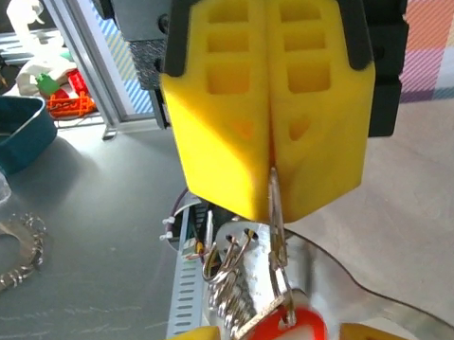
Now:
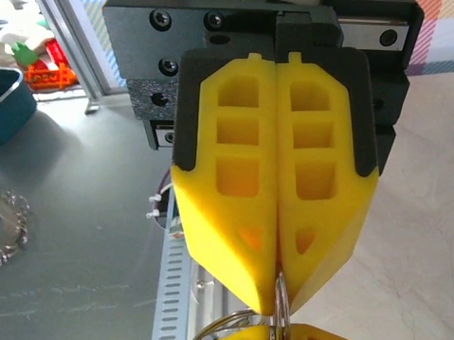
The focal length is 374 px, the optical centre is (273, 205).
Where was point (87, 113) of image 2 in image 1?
[104, 138]
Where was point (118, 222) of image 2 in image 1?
[131, 244]
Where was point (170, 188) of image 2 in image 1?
[183, 211]
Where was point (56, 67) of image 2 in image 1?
[76, 96]
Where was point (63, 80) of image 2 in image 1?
[83, 107]
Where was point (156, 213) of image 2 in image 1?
[170, 235]
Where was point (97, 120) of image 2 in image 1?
[113, 145]
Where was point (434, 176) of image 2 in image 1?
[447, 199]
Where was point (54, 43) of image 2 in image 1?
[76, 73]
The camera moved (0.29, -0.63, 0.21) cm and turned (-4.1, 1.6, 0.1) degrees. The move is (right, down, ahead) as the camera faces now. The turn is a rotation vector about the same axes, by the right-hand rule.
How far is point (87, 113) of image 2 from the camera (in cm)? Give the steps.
In image 1: (104, 138)
Lens distortion: small
Without the rotation = (104, 138) rotated by (4.1, -1.6, -0.1) degrees = (88, 109)
Parallax in y = 109 - 113 = -4 px, too small to triangulate
Depth ≈ 68.4 cm
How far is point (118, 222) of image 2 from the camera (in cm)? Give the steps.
In image 1: (131, 244)
Lens distortion: small
Without the rotation = (131, 244) rotated by (4.1, -1.6, -0.1) degrees = (120, 218)
Parallax in y = 218 - 222 = -4 px, too small to triangulate
Depth ≈ 52.5 cm
